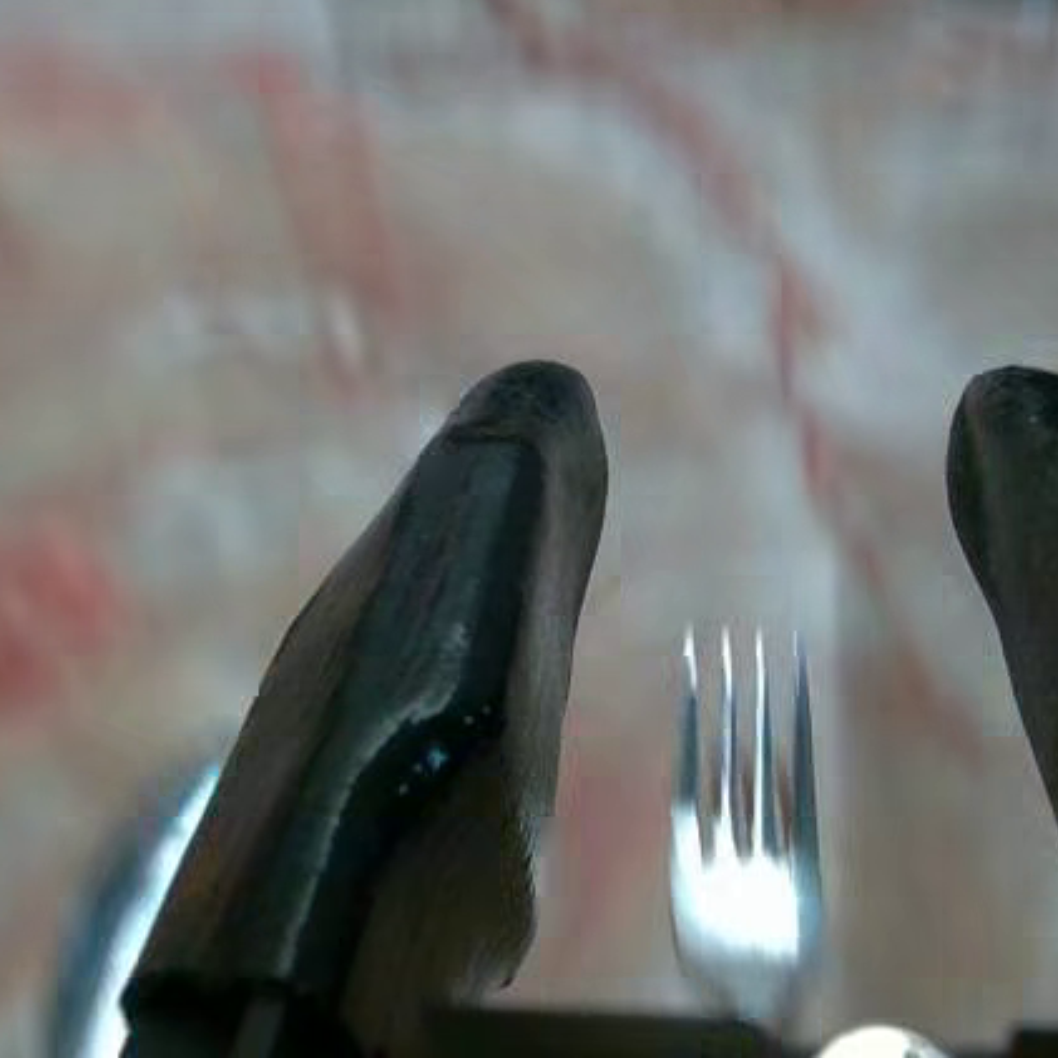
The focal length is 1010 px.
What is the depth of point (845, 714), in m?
0.183
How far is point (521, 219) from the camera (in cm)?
32.9
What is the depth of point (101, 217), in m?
0.332
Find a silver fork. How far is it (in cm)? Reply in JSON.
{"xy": [747, 893], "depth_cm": 15.6}
